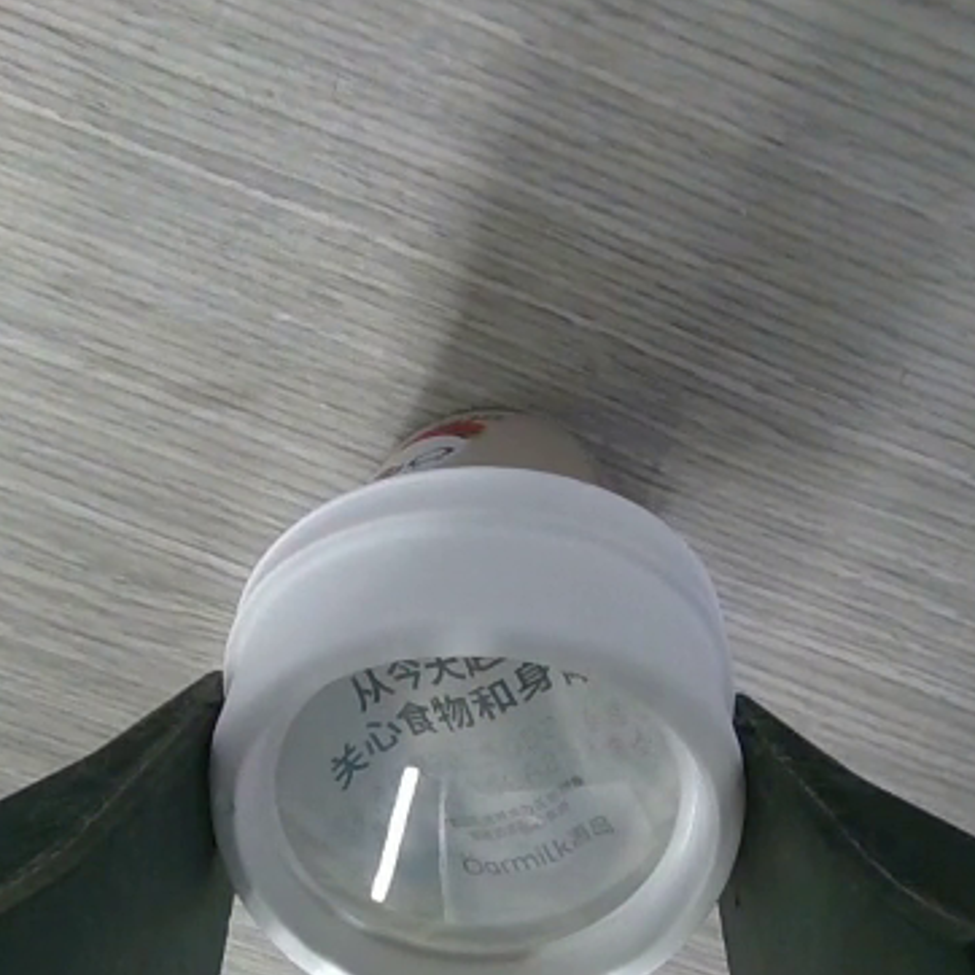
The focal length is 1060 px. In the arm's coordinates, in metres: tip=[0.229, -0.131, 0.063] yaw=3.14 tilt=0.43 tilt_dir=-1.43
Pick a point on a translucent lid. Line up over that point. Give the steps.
Translucent lid: pixel (480, 742)
Going straight down, the gripper lands at: (477, 708)
Error right in the picture ≈ 0.002 m
Error up in the picture ≈ 0.009 m, ignoring height (the point only appears below the landing spot because of the viewpoint)
Picture right, in the arm's axes = (cos(yaw), sin(yaw)) = (cos(3.14), sin(3.14)) = (-1.000, 0.002)
Picture up, in the arm's axes = (-sin(yaw), cos(yaw)) = (-0.002, -1.000)
Move = error right · picture right + error up · picture up = 0.002 · (-1.000, 0.002) + 0.009 · (-0.002, -1.000) = (-0.002, -0.009) m
New position = tip + move = (0.229, -0.131) + (-0.002, -0.009) = (0.227, -0.140) m
Distance to move = √((-0.002)² + (-0.009)²) = 0.009 m
Lined up already (within 0.02 m)? 0.009 < 0.02, so yes
